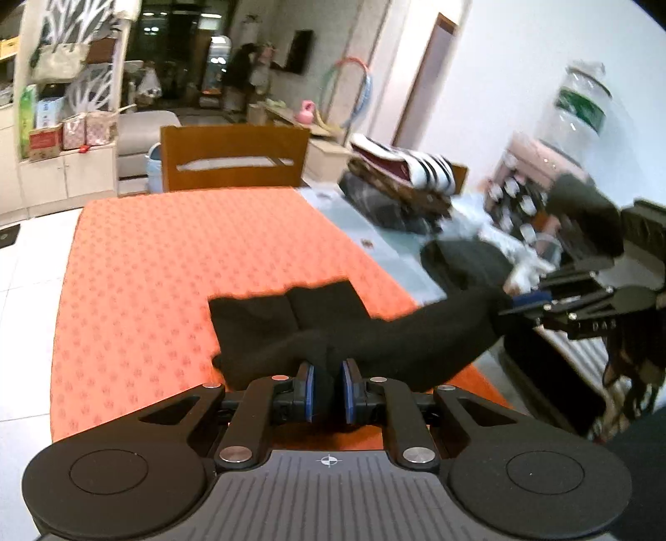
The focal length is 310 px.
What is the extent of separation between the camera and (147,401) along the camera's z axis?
26.4 cm

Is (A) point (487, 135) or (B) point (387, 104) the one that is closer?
(A) point (487, 135)

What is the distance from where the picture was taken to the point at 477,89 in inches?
39.20

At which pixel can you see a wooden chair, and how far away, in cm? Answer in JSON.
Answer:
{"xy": [233, 156], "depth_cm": 74.8}

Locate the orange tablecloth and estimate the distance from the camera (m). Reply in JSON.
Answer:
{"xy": [187, 250], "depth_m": 0.452}

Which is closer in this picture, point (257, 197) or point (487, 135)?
point (257, 197)

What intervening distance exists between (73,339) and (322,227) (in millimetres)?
476

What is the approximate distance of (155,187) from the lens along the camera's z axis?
2.05 meters

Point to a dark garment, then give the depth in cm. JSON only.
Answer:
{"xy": [466, 258], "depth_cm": 52.7}

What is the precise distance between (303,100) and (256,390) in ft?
13.51

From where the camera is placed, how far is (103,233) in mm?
423

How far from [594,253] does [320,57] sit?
12.511ft

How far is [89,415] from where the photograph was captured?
0.23 metres

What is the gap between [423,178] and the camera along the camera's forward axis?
1.937ft

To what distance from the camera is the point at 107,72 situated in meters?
1.39

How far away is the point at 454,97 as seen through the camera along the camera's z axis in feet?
3.63

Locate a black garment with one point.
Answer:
[375, 337]

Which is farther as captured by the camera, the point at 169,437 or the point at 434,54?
the point at 434,54

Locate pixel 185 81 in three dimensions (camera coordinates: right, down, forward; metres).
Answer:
(-2.204, -3.228, 3.628)

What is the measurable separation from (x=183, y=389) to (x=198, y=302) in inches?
5.09

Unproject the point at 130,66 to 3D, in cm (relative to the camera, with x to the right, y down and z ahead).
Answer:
(-207.4, -235.9, 212.6)
